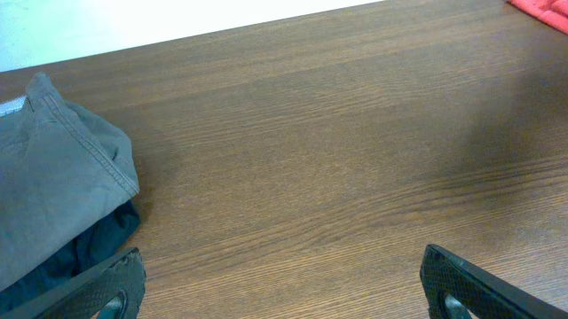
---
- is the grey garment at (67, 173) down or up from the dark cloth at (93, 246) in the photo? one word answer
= up
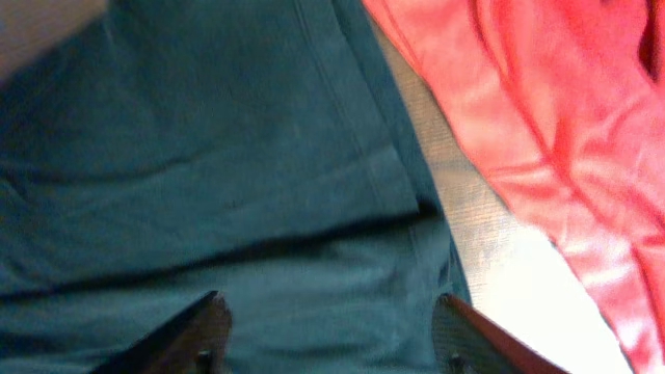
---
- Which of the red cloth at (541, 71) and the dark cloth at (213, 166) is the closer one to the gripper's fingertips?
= red cloth
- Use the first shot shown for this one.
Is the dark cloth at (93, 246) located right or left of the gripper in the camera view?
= left
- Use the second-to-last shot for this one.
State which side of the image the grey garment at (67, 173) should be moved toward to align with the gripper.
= right
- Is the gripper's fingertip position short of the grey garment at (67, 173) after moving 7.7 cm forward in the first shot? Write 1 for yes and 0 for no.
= 1
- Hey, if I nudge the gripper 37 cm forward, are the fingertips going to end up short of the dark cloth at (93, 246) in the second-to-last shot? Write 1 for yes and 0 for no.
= 0
